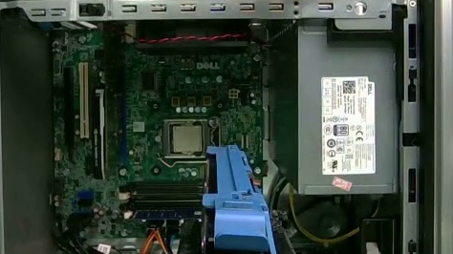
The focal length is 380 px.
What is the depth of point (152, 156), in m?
0.440
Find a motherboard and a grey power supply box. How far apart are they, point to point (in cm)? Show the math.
Motherboard: at (178, 132), depth ≈ 43.6 cm
Grey power supply box: at (344, 114), depth ≈ 29.8 cm
Offset across the image ≈ 14.6 cm
Depth offset = 43.6 - 29.8 = 13.8 cm
Straight-line distance = sqrt(offset across the image^2 + depth offset^2) = sqrt(14.6^2 + 13.8^2) = 20.1 cm
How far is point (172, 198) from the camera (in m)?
0.434
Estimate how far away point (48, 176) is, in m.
0.425
